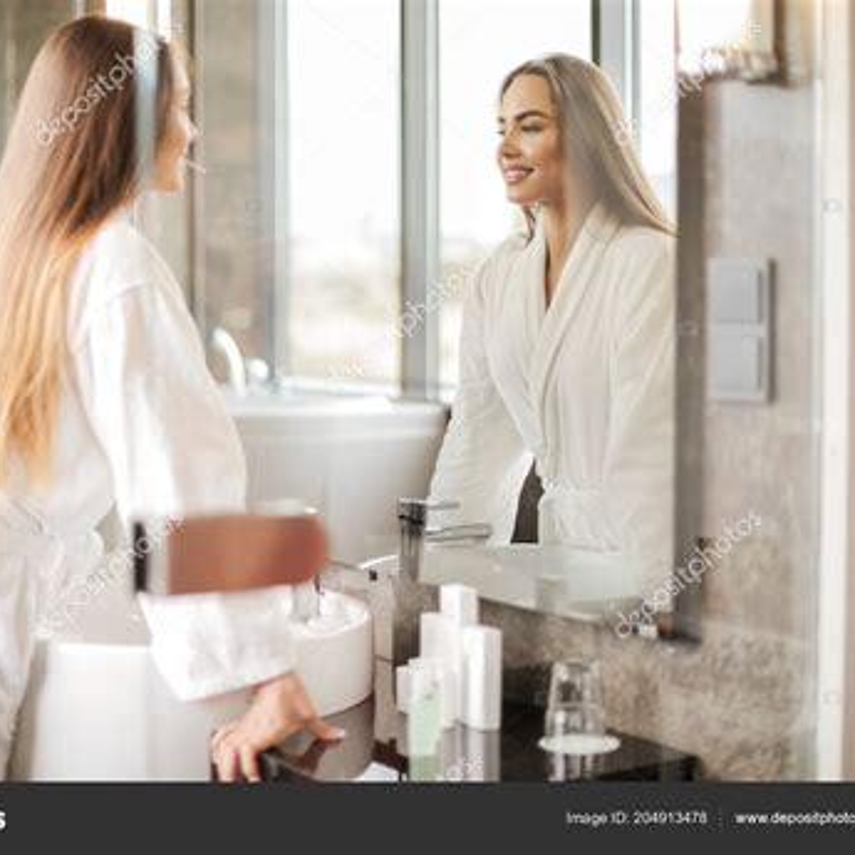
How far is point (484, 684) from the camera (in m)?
1.186
